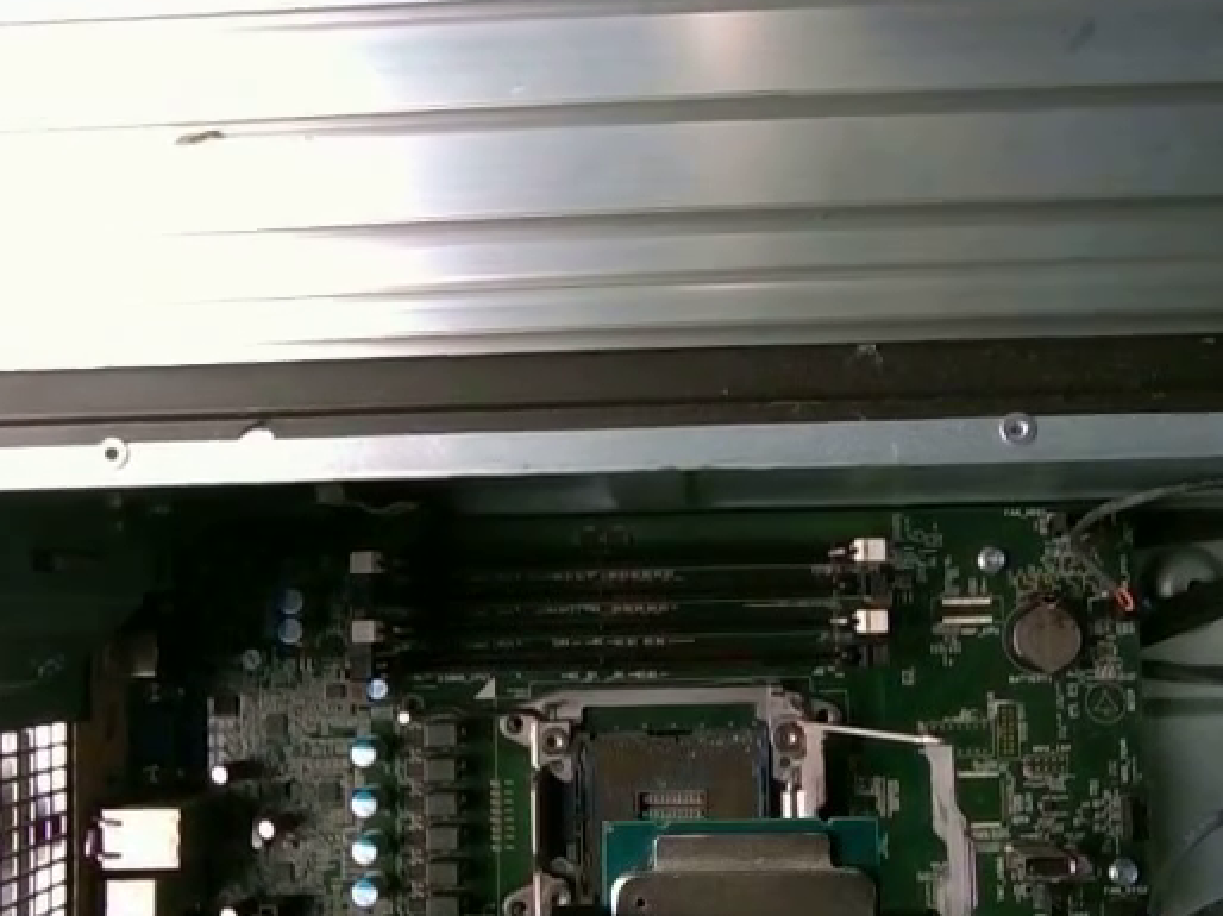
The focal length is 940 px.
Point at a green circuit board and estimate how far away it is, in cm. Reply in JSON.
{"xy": [646, 600], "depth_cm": 28.8}
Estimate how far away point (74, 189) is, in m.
0.325
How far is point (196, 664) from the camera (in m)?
0.292
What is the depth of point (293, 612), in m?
0.287
